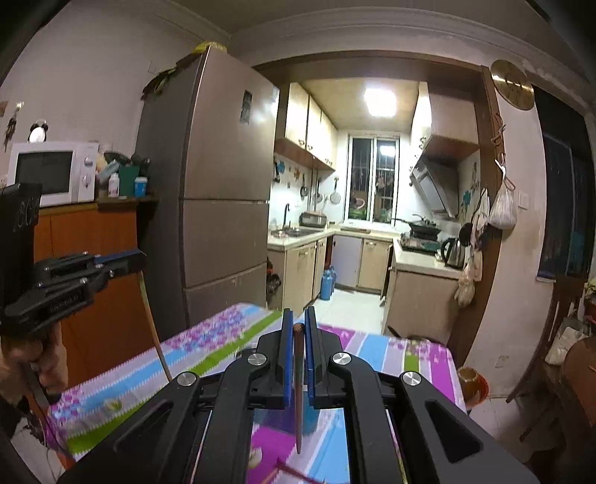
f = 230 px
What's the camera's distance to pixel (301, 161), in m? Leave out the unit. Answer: 2.74
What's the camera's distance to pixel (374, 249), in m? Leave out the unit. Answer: 2.78
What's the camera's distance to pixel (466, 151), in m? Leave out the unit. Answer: 1.23
